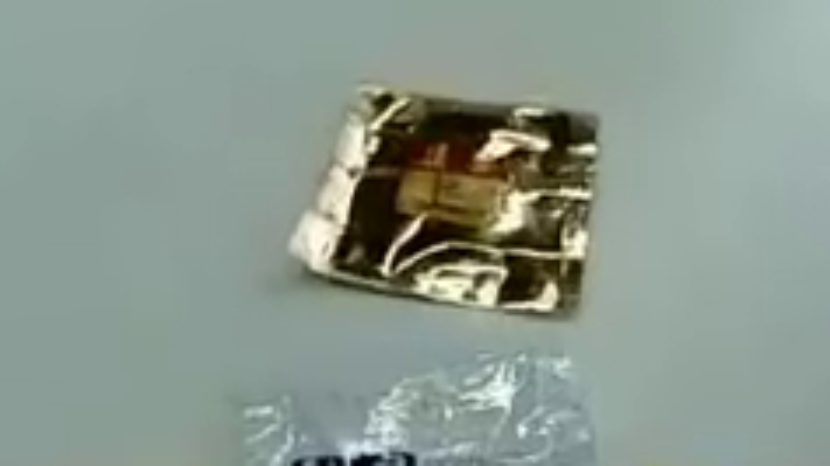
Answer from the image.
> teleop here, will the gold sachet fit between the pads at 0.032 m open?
no
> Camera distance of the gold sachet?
around 0.170 m
